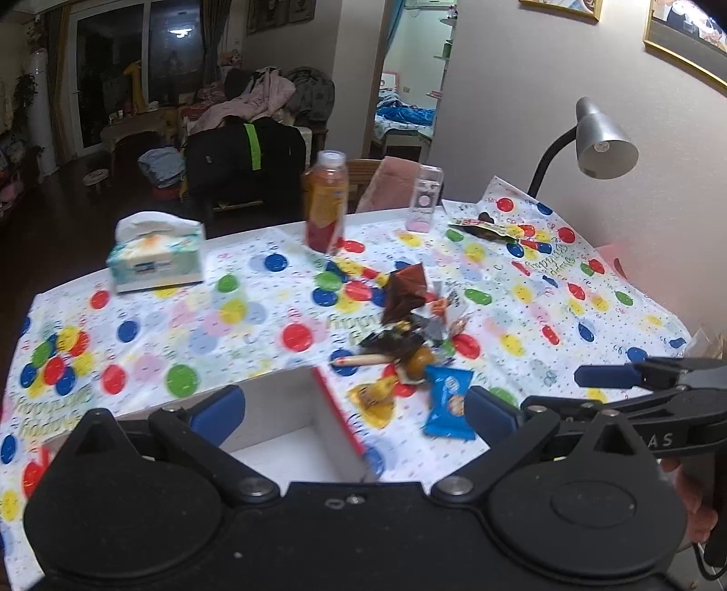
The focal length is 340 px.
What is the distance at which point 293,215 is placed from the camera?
1.967 m

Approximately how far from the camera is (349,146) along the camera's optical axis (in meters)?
2.150

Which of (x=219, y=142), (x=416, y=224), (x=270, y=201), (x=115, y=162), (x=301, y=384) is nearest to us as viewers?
(x=301, y=384)

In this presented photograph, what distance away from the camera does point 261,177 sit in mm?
1804

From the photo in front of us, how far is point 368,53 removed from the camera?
170.2 centimetres

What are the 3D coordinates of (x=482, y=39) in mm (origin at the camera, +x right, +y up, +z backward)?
(433, 934, -833)

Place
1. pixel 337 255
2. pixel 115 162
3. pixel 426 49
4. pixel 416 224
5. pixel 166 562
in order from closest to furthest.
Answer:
pixel 166 562 → pixel 337 255 → pixel 416 224 → pixel 115 162 → pixel 426 49

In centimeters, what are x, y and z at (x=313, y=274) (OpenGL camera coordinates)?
(-7.1, 5.6, -55.1)

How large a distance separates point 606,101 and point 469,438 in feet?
2.985

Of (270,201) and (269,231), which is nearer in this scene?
(269,231)

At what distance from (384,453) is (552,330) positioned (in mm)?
378

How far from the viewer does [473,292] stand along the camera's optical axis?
57.3 cm

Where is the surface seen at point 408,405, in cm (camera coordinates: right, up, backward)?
(6.1, -11.5, -39.1)

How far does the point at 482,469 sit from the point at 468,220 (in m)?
0.764

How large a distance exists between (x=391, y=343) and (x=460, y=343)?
4.74 inches

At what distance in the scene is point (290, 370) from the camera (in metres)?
0.282

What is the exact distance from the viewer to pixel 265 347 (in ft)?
1.407

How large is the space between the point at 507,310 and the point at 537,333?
6.6 centimetres

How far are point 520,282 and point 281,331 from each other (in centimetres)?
44.2

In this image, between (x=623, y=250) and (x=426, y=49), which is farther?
(x=426, y=49)

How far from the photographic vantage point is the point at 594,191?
28.75 inches

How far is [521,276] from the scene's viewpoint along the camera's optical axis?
0.599 m

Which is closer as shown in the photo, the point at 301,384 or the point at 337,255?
the point at 301,384
